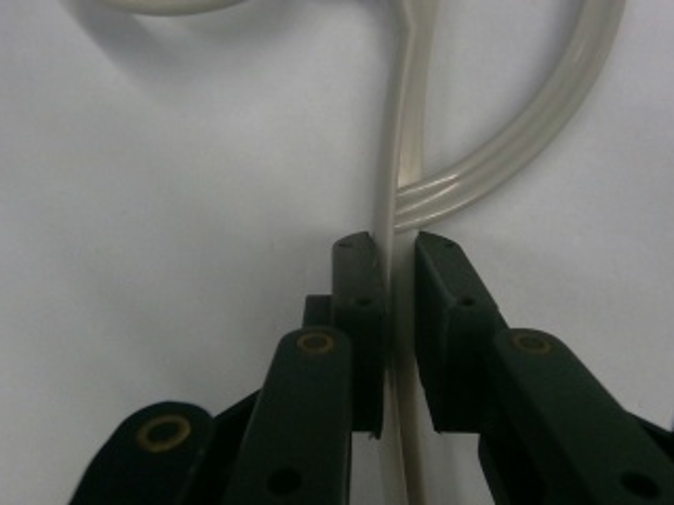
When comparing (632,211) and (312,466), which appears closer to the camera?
(312,466)

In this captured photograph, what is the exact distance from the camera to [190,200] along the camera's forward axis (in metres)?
0.115

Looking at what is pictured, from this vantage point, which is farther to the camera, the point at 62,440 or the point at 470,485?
the point at 62,440

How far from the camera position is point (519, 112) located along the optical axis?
4.06 inches

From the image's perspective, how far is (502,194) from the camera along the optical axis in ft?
0.347

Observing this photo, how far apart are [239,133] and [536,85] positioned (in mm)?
72

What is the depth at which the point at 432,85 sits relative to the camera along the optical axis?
109mm

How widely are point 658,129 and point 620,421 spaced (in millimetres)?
83

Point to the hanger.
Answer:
[405, 158]

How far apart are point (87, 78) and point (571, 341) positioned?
137 millimetres

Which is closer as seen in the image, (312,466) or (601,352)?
(312,466)

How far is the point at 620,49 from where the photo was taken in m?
0.105

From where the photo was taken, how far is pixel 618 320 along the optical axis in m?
0.104

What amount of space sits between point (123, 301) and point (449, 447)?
8.5 cm

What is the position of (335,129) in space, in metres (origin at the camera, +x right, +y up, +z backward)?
(0.000, 0.030, -0.112)

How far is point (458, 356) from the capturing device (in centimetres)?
7.1

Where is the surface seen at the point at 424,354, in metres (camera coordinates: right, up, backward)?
(0.016, -0.019, -0.084)

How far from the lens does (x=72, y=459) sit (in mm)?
117
